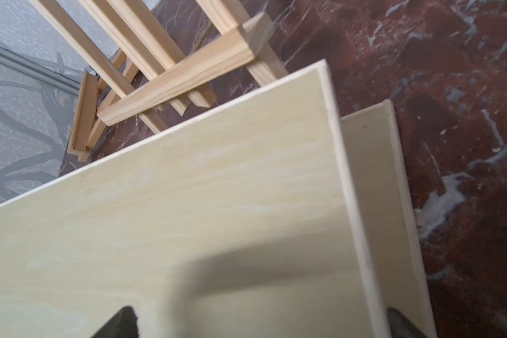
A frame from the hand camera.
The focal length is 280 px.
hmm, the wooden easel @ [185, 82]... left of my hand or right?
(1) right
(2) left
(2) left
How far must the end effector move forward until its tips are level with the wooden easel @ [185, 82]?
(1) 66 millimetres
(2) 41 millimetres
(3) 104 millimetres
(3) 104 millimetres
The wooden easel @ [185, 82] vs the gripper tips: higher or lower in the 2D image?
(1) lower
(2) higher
(2) higher
